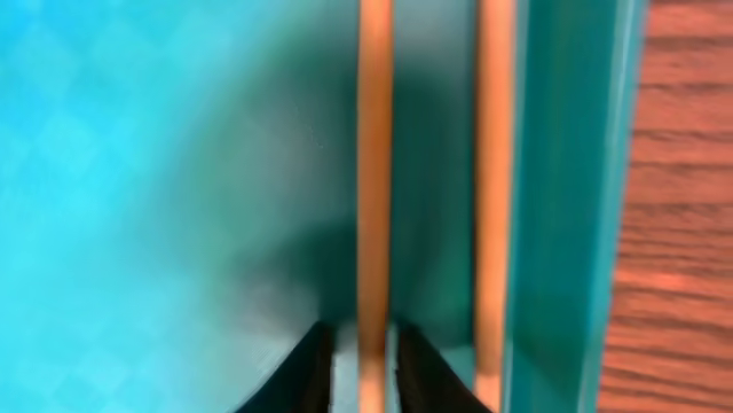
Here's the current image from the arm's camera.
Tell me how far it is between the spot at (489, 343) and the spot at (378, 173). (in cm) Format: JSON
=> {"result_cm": 5.1}
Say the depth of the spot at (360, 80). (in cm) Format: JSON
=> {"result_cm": 8.0}
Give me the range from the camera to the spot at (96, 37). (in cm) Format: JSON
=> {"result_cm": 8.2}
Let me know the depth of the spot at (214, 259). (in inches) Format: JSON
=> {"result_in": 3.7}
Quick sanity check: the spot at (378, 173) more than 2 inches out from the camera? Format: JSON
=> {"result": true}
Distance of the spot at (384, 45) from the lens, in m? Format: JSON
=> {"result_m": 0.078}
